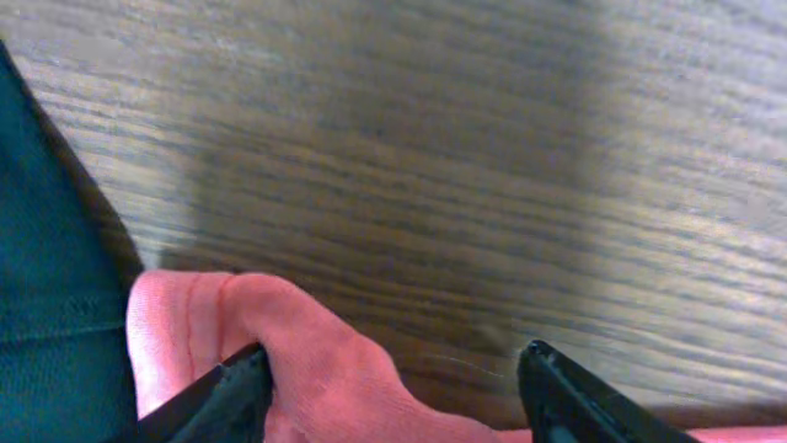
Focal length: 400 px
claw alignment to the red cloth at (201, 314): 4.3 cm to the left and 1.5 cm up
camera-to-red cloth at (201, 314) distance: 8.8 cm
